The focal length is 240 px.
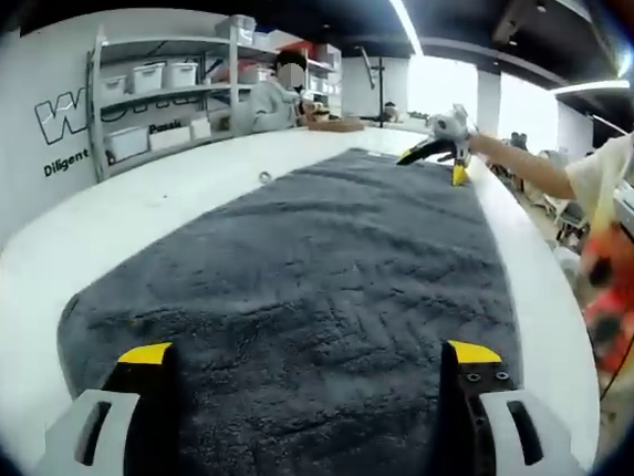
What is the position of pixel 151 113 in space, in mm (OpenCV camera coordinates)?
(-1804, -1394, 1832)

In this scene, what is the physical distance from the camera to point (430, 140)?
1.551ft

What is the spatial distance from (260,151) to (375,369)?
684 millimetres

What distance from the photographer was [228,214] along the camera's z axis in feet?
0.83

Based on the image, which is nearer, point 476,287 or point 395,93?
point 476,287

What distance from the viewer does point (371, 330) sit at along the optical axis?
0.396ft

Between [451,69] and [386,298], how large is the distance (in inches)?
257.63

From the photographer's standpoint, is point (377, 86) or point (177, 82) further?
point (377, 86)

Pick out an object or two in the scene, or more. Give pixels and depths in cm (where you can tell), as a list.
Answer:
- small metal ring (267, 178)
- dark grey towel (314, 256): 18.2 cm
- white table (82, 234)

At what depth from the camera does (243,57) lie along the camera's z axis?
240.7 centimetres

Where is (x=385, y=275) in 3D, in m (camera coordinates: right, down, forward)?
(0.050, 0.026, 0.163)

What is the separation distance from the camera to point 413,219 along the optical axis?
24.5 cm

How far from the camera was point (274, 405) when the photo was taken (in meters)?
0.08

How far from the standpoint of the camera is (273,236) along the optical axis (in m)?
0.21

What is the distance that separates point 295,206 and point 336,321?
6.52 inches

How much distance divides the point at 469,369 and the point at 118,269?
26.5 cm

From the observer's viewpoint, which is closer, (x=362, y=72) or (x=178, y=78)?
(x=178, y=78)

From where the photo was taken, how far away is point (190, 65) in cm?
152.1
